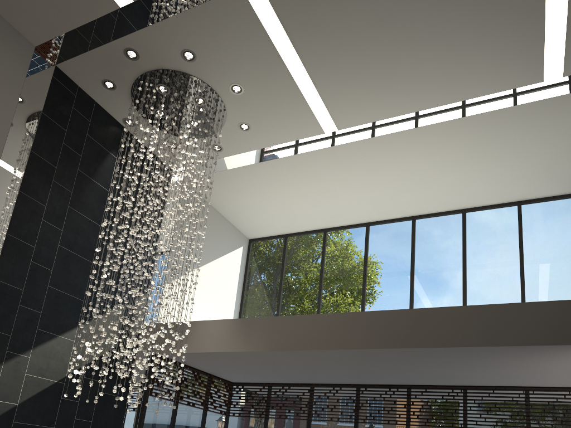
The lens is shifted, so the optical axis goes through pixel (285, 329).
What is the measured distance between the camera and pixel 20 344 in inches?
220

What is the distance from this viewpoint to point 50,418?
591 cm

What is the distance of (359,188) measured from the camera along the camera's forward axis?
26.7ft

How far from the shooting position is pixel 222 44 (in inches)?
221

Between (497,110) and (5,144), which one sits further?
(497,110)

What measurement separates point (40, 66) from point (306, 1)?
11.2 feet

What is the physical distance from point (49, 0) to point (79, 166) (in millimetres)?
1857

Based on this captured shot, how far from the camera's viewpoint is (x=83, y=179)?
6.49m

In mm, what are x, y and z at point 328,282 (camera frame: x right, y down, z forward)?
(816, -903, 9201)

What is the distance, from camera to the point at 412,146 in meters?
6.98

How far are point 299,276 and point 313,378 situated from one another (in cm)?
234

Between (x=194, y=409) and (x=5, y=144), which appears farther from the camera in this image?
(x=194, y=409)

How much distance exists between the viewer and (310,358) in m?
6.73

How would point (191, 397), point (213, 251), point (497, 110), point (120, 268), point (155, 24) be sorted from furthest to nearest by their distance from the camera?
point (213, 251)
point (191, 397)
point (120, 268)
point (497, 110)
point (155, 24)

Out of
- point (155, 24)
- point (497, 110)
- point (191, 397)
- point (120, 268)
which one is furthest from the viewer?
point (191, 397)

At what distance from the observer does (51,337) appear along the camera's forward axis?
19.6ft

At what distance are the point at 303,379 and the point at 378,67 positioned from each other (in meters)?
4.87

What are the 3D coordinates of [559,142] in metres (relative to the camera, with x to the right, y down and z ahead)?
(3.76, -2.56, 6.60)

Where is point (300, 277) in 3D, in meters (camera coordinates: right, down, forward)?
(0.29, -1.02, 9.51)

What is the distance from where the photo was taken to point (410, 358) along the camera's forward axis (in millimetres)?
6172

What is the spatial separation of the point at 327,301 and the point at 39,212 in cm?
505

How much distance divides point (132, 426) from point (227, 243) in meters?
4.14

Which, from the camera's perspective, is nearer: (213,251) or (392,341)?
(392,341)
